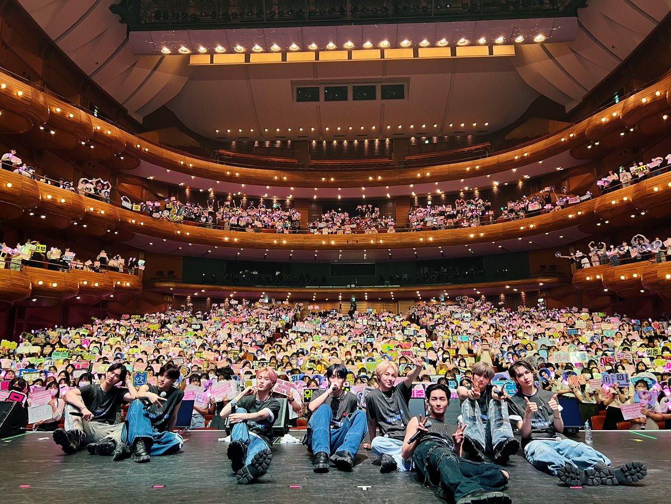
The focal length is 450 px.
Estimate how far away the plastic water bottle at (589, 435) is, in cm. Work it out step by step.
Edge pixels: (588, 421), (590, 446)
True size: about 29.3 cm
Size in pixels = sqrt((590 - 588)^2 + (446 - 421)^2) = 25 px
Depth = focal length * true size / size in pixels = 450 * 29.3 / 25 = 527.4 cm
